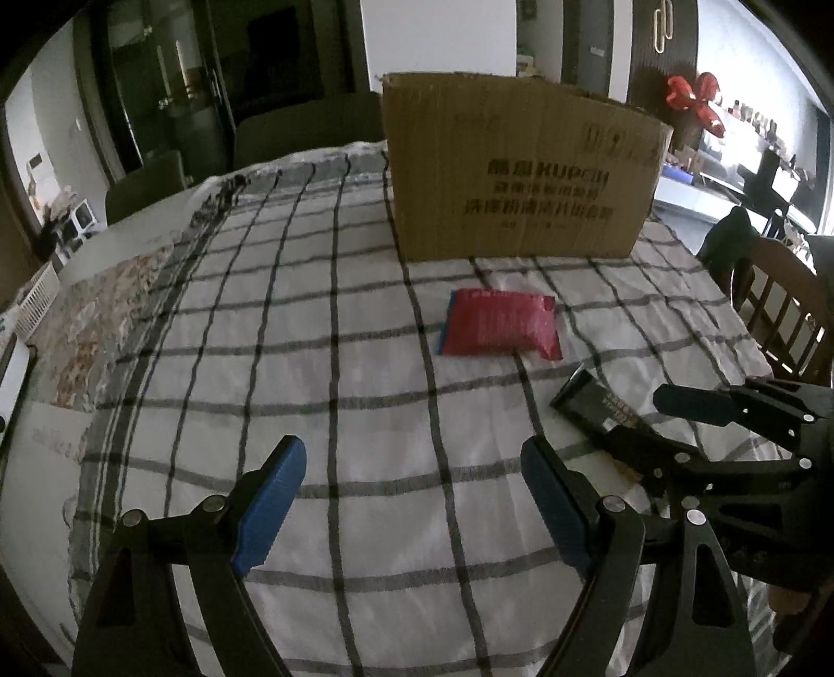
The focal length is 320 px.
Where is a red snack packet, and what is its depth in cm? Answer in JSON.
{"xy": [485, 321], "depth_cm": 19.9}
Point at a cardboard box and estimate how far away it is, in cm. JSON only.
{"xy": [502, 165], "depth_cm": 19.2}
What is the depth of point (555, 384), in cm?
18.7
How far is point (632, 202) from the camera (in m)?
0.21
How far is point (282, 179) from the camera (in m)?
0.44
